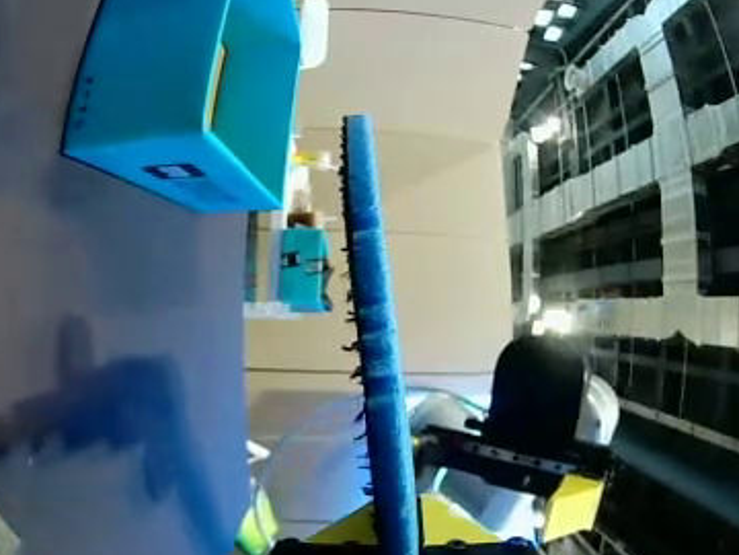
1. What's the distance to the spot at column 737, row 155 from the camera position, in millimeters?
Roughly 3204 millimeters from the viewpoint.
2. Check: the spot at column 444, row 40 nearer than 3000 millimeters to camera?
yes
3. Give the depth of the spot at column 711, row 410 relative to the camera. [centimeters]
I'd say 346.3 centimeters.
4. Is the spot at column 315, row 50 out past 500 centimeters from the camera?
no
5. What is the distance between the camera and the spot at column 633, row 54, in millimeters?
Close to 4475 millimeters.
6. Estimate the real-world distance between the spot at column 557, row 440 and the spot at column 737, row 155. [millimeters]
I'd say 4944 millimeters.
